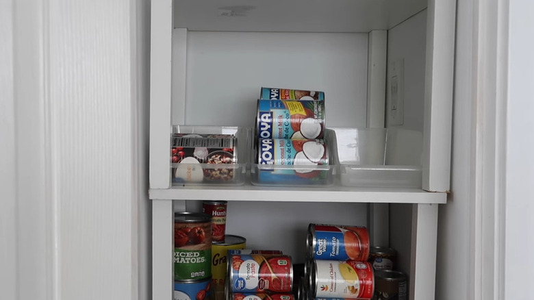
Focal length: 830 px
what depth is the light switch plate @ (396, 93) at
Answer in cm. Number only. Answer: 151.2
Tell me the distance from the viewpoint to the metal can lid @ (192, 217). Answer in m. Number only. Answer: 1.417
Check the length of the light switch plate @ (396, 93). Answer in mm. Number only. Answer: 118
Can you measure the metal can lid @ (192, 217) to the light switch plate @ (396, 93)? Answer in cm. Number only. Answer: 43.3
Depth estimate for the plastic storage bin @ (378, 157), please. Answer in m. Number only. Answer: 1.500
